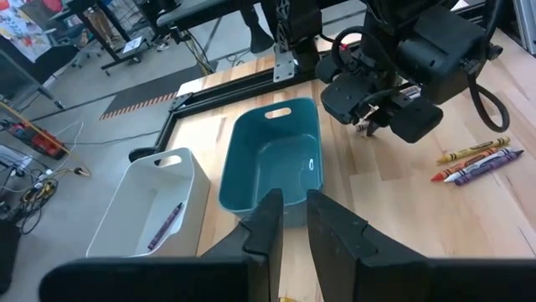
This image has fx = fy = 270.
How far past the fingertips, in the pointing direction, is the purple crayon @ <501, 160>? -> The forward distance from the fingertips along the gripper's pointing direction to the purple crayon @ <501, 160> is 22.0 cm.
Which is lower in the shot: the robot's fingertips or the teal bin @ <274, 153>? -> The robot's fingertips are lower in the shot.
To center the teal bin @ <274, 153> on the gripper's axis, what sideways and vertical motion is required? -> In the gripper frame, pointing the fingers straight at the teal bin @ <274, 153> calls for a shift of 0.4 cm to the left and 11.4 cm down.
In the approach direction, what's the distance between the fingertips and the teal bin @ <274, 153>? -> The gripper's remaining advance to be level with the teal bin is 36.9 cm.
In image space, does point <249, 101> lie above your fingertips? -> Yes.
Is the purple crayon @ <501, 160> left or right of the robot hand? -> The purple crayon @ <501, 160> is positioned to the gripper's right.
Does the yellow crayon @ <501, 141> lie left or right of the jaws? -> The yellow crayon @ <501, 141> lies to the gripper's right.
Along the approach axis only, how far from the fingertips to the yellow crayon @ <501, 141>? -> Only counting the approach direction, the yellow crayon @ <501, 141> is forward of the fingertip plane by 24.4 cm.
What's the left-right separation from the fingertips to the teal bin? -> With respect to the gripper tips, the lateral displacement of the teal bin is 0.4 cm to the left.
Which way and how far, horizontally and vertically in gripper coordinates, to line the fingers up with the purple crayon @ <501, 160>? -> The alignment correction needed for the purple crayon @ <501, 160> in the end effector's frame is 28.1 cm to the right and 6.9 cm down.
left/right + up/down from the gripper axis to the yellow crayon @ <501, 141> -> In the gripper's own frame, pointing the fingers straight at the yellow crayon @ <501, 141> calls for a shift of 29.5 cm to the right and 5.1 cm down.
